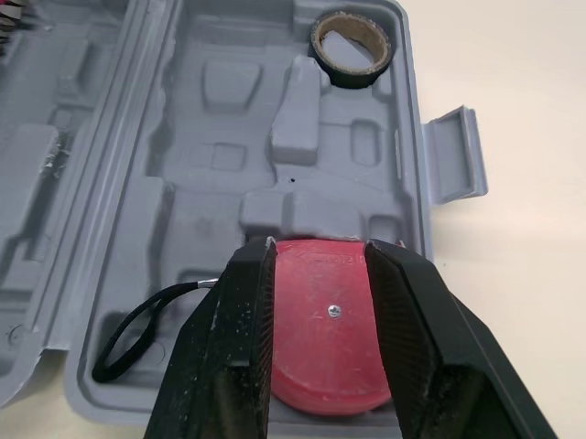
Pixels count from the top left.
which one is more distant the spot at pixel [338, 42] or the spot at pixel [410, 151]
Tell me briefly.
The spot at pixel [338, 42], I'd say.
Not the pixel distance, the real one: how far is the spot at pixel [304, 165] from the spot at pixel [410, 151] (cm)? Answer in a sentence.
They're about 4.5 centimetres apart.
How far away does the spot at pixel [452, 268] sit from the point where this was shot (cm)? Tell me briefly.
Maybe 15.5 centimetres.
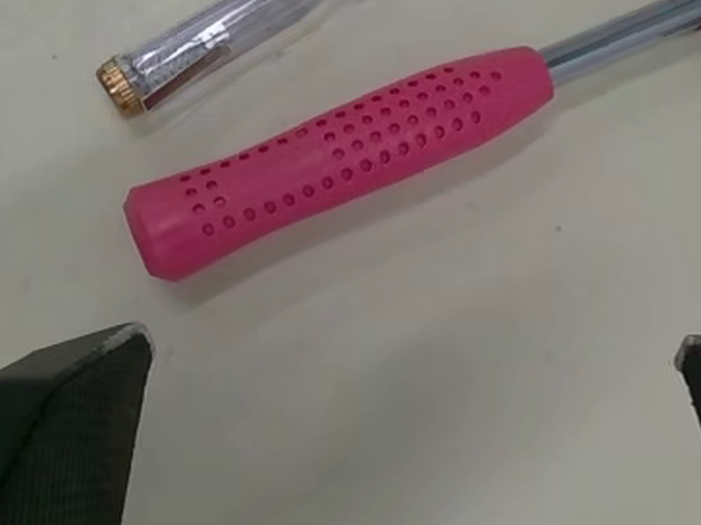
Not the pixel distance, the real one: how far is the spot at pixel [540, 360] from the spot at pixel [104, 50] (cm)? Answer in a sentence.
They're about 12.5 centimetres apart.
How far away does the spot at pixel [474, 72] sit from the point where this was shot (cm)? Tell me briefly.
Maybe 17.4 centimetres.
